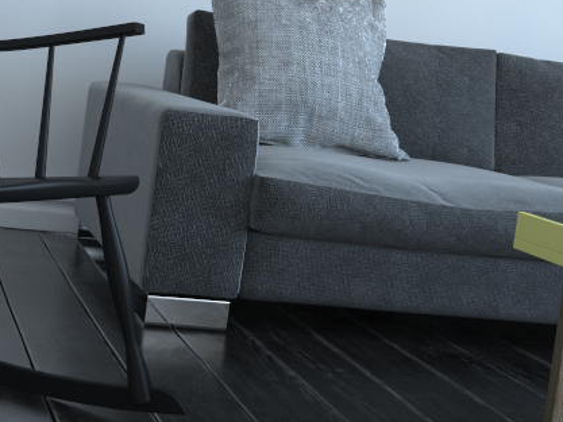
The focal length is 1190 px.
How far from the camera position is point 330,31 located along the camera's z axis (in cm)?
315

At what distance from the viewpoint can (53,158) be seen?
3.60m

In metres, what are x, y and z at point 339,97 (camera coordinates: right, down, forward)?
(0.15, -0.29, 3.09)

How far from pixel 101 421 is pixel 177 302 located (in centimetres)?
71

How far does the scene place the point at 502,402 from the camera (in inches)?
94.8

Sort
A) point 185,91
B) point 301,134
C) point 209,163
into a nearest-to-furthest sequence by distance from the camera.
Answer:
1. point 209,163
2. point 301,134
3. point 185,91

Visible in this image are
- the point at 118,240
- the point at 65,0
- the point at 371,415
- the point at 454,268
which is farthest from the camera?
the point at 65,0

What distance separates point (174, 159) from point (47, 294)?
0.50 metres

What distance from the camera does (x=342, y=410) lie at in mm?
2186

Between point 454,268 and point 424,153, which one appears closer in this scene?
point 454,268

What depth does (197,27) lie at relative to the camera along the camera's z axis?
130 inches

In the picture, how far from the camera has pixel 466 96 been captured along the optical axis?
3.55 metres

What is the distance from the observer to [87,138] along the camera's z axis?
11.1ft

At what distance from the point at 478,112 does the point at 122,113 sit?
1.16m

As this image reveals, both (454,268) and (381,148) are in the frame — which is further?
(381,148)

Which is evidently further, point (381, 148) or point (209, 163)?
point (381, 148)

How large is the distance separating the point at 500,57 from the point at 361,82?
0.67 m

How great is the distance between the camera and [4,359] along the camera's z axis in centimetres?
217

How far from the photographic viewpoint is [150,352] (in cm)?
238

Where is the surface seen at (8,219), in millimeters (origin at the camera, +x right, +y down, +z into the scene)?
(-829, 26, 3567)

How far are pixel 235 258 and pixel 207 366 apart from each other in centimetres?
33

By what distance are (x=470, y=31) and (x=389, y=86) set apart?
65 cm

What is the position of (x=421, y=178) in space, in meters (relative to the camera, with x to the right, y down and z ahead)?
(0.33, -0.08, 2.87)
